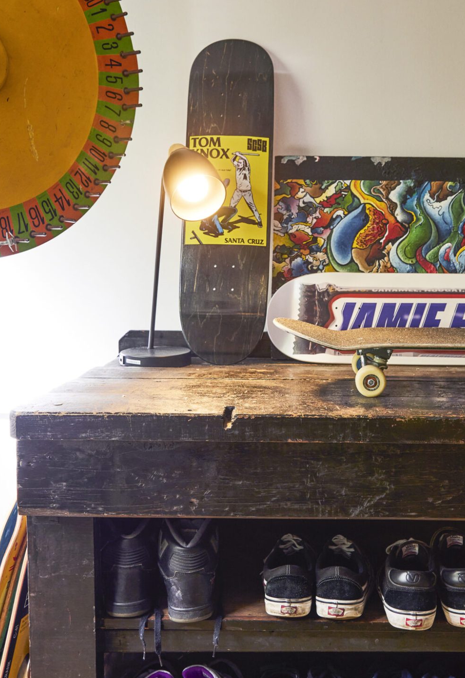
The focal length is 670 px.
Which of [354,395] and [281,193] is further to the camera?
[281,193]

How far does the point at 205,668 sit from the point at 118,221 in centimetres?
116

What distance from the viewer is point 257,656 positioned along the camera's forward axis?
1778mm

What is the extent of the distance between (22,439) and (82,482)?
0.14 meters

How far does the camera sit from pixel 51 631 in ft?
4.48

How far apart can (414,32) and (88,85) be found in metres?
0.89

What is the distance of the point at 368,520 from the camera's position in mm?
1766

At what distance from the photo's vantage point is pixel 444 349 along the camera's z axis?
60.0 inches

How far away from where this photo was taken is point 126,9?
182cm

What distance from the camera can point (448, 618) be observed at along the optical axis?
131 cm

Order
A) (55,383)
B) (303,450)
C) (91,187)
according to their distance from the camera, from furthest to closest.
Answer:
1. (55,383)
2. (91,187)
3. (303,450)

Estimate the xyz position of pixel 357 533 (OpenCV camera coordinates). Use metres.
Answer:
(0.33, 0.51, 1.77)

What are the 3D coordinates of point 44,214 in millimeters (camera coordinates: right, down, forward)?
(-410, -276, 1492)

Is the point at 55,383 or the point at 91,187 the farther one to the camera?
the point at 55,383

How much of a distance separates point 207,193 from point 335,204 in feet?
1.34

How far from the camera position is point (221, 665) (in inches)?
61.5

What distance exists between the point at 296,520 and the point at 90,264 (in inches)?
35.9

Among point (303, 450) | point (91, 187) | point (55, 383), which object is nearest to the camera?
point (303, 450)

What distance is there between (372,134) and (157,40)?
2.13 feet

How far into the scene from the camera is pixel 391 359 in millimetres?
1742

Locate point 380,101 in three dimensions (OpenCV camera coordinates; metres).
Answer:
(0.41, -0.66, 1.77)

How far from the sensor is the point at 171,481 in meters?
1.27

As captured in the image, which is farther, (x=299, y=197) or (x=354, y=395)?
(x=299, y=197)
